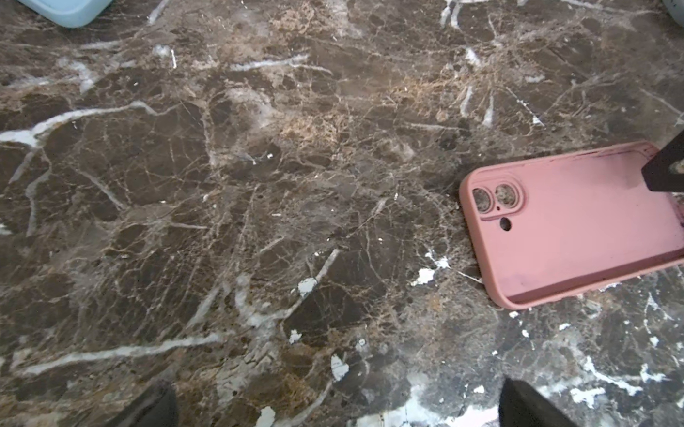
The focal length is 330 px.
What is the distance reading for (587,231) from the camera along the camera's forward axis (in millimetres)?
196

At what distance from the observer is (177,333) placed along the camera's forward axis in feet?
0.49

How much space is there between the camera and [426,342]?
0.17 m

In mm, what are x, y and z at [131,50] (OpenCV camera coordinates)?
(-121, -88, 187)

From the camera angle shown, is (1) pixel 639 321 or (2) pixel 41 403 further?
(1) pixel 639 321

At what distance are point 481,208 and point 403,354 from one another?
9.1 centimetres

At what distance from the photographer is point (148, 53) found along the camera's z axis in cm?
18.8

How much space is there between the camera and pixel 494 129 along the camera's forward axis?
0.21 m

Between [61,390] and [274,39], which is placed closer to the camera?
[61,390]

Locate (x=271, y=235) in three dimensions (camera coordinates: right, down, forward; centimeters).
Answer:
(-3.6, 1.1, 16.8)

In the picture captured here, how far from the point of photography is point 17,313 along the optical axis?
0.14 metres

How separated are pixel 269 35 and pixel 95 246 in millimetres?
148

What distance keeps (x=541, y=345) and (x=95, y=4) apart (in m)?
0.30

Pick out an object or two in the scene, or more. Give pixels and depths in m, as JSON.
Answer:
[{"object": "pink case", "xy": [582, 224], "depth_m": 0.197}]

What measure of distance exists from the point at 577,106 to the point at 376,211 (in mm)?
166

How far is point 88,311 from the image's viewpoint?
14.5cm

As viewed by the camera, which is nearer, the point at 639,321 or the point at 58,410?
the point at 58,410

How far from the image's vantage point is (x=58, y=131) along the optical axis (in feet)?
0.55
